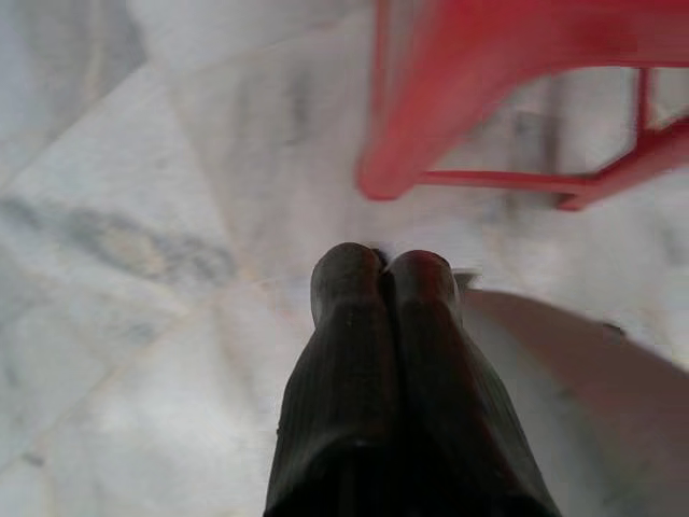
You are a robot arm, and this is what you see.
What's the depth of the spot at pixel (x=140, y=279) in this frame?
Looks like 64.8 cm.
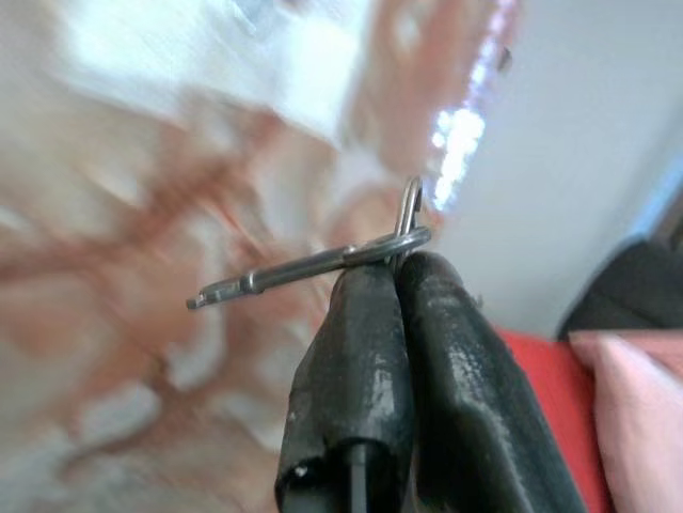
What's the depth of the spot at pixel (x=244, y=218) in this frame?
Looks like 16.9 cm.
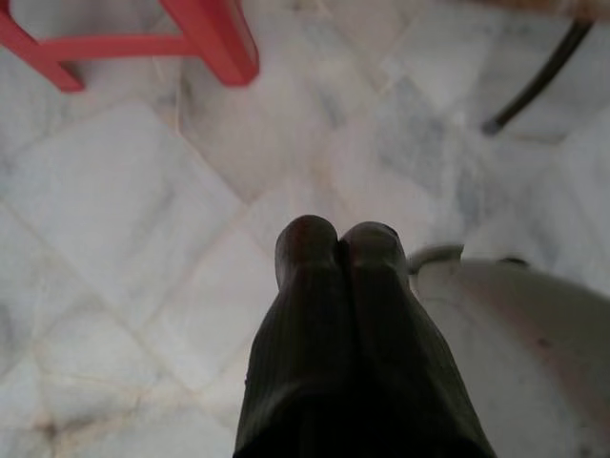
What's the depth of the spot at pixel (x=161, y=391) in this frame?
Looks like 66.0 cm.
